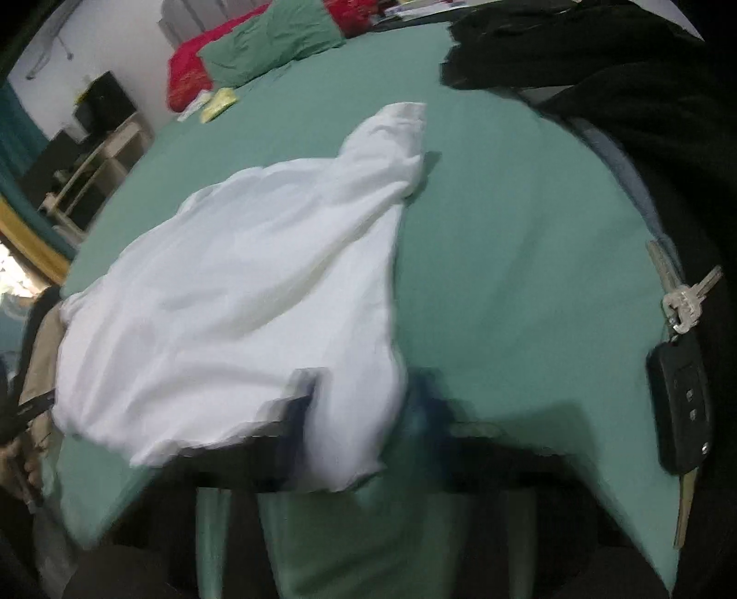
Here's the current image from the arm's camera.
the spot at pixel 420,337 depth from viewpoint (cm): 13.5
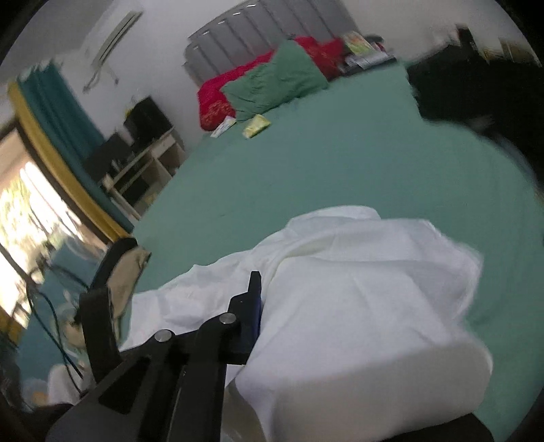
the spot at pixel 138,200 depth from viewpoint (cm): 165.4
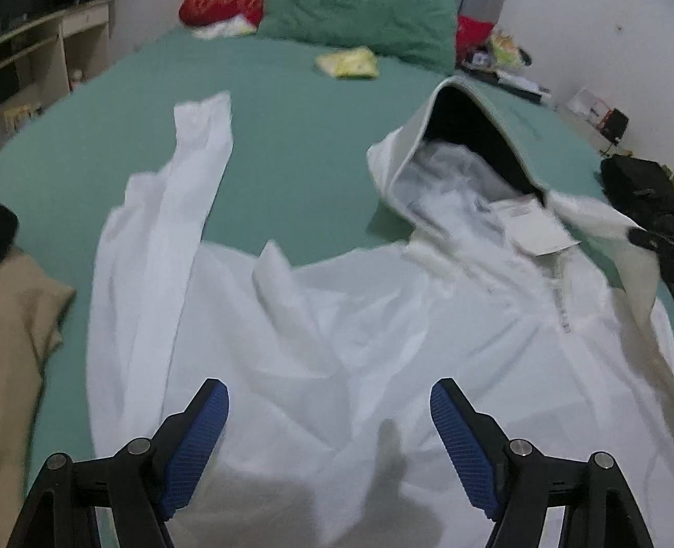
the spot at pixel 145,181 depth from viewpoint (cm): 22.0
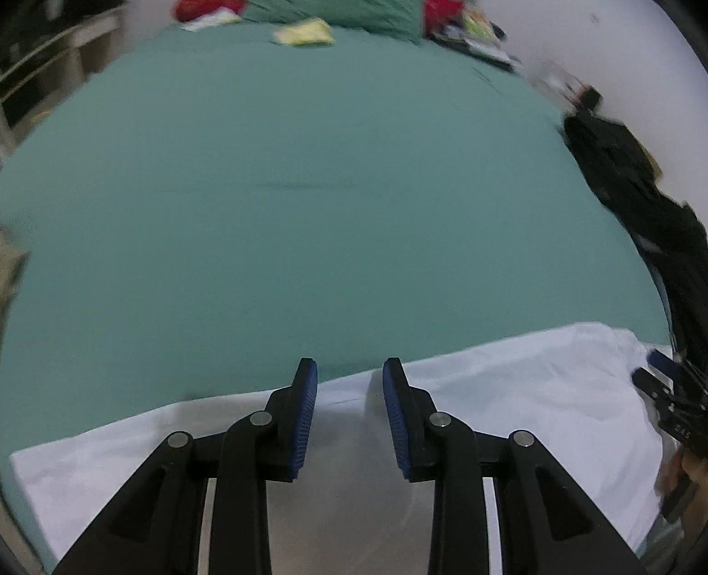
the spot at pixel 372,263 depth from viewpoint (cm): 15.3
